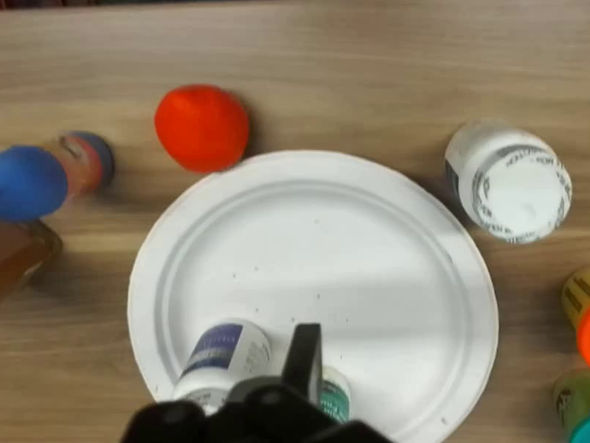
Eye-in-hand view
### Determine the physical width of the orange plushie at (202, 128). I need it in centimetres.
The real width of the orange plushie at (202, 128) is roughly 4.6 centimetres.

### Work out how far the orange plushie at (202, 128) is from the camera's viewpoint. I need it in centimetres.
The orange plushie at (202, 128) has a depth from the camera of 25.8 centimetres.

